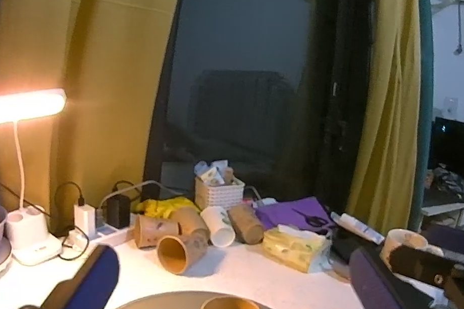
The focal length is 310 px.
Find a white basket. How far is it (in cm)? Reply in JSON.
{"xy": [224, 196], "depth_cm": 74.0}
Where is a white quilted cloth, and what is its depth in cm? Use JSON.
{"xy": [319, 303], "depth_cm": 48.9}
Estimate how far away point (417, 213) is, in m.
1.139
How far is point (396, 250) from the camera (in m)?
0.171
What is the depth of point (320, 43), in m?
1.257
